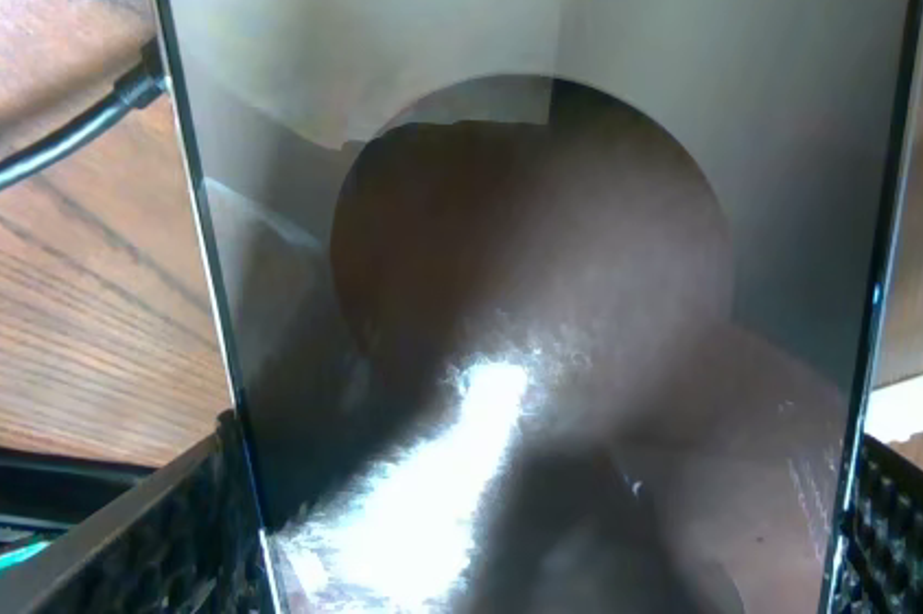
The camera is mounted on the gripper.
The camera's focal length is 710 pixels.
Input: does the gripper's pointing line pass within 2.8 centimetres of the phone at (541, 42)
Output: No.
